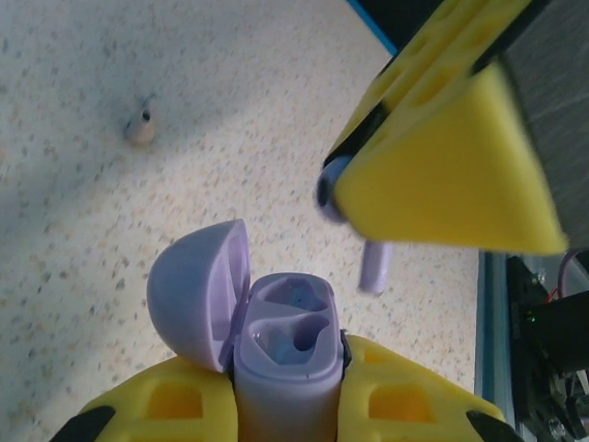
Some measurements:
As far as I can tell, the surface at x=310, y=115 is 317 mm from the camera.
As far as I can tell, the purple earbud seen at x=377, y=266 is 92 mm from the camera.
As far as I can tell, the open purple case seen at x=285, y=347 is 79 mm from the camera.
